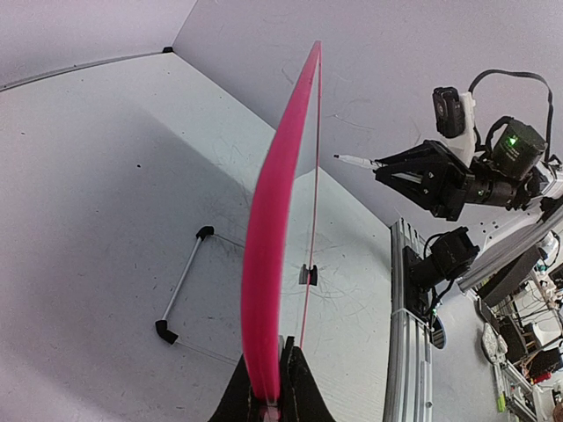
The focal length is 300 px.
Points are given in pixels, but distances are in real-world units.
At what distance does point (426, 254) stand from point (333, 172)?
31.1 cm

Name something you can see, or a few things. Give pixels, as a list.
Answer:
- black-ended wire stand leg (179, 287)

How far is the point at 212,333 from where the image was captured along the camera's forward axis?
0.941 feet

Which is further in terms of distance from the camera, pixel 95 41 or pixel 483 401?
pixel 483 401

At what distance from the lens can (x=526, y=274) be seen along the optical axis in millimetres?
1118

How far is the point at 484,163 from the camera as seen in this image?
30.9cm

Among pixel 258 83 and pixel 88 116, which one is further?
pixel 258 83

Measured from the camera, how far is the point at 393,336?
451mm

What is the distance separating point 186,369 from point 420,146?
358 mm

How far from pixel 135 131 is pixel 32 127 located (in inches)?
6.14

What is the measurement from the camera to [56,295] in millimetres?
213

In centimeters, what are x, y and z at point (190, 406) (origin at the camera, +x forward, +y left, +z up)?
(22.2, 7.6, -18.2)

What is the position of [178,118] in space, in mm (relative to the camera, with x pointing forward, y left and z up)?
(491, 167, 153)

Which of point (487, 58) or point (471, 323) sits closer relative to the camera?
point (487, 58)

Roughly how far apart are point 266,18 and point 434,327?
0.762m

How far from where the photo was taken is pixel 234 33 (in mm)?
630

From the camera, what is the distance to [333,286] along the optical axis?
0.448 meters

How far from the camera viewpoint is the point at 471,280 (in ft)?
2.236
